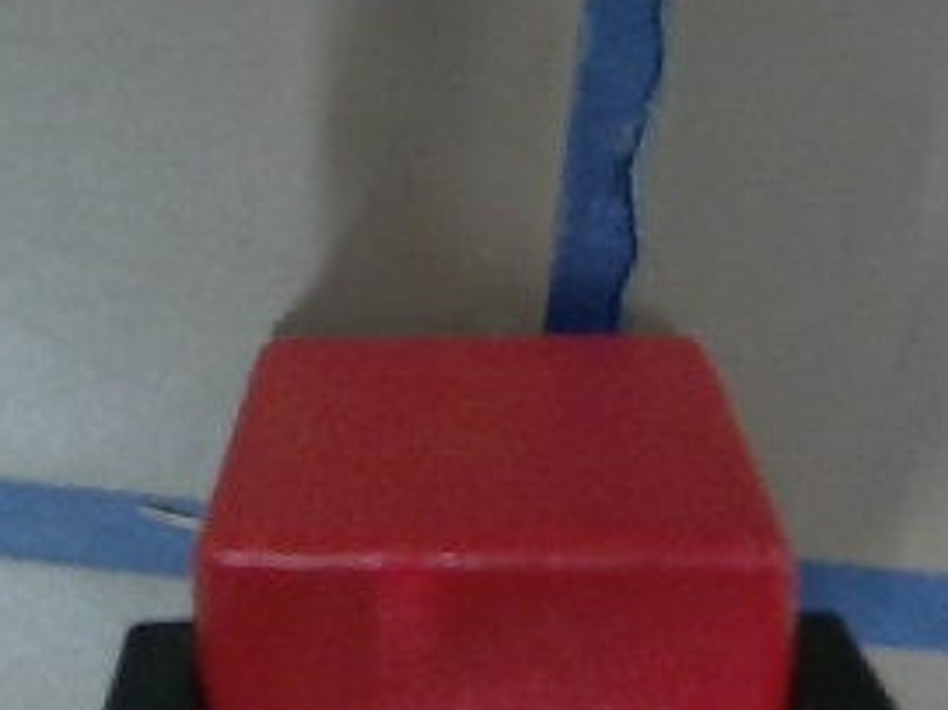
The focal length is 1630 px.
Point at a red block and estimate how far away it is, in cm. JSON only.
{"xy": [498, 582], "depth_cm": 13.5}
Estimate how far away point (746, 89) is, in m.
0.172
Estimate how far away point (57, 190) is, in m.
0.179
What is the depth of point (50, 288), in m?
0.182
